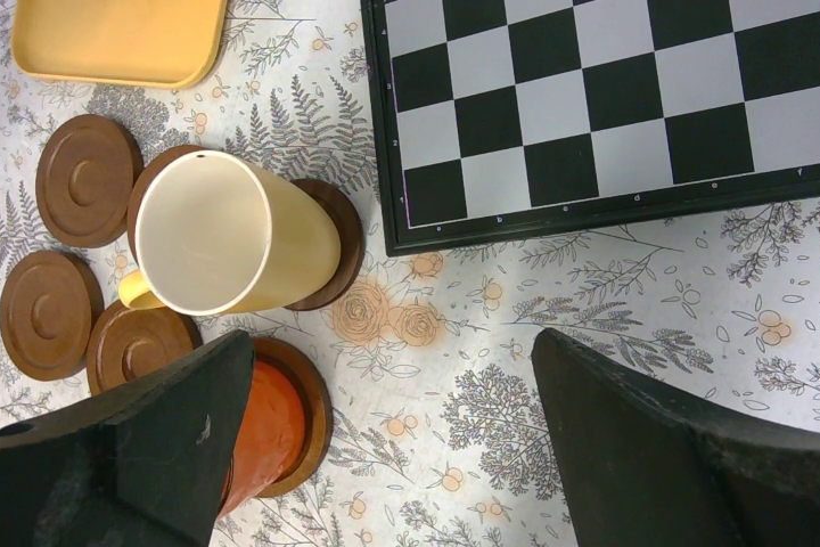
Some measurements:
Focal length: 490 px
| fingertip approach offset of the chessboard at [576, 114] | 16 centimetres |
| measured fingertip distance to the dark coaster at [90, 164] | 37 centimetres |
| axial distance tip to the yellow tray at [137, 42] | 32 centimetres |
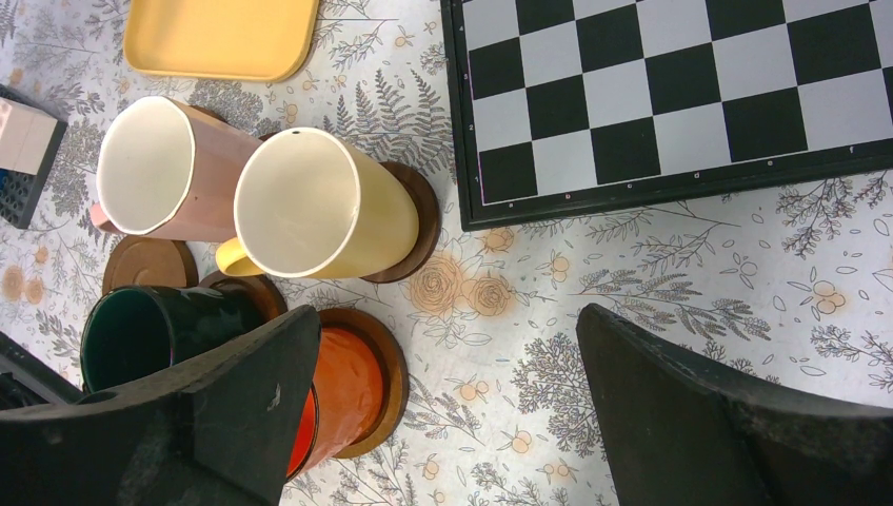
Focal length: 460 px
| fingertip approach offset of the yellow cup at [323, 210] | 12 centimetres |
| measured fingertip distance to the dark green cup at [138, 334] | 30 centimetres |
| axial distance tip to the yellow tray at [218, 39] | 34 centimetres |
